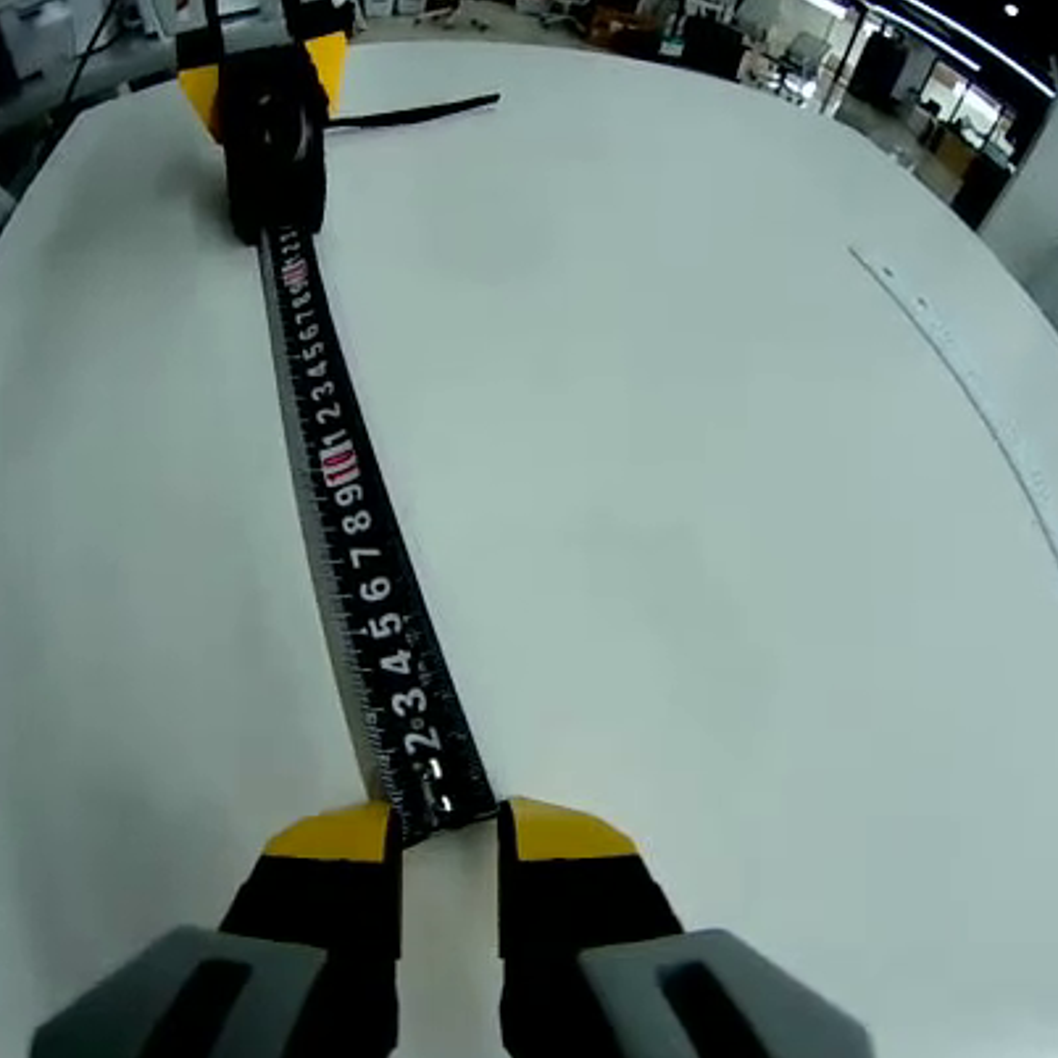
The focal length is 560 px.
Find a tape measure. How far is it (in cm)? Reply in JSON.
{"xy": [406, 717], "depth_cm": 12.9}
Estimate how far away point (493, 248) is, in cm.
22.7
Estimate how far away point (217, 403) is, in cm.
17.7
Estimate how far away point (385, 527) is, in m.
0.15
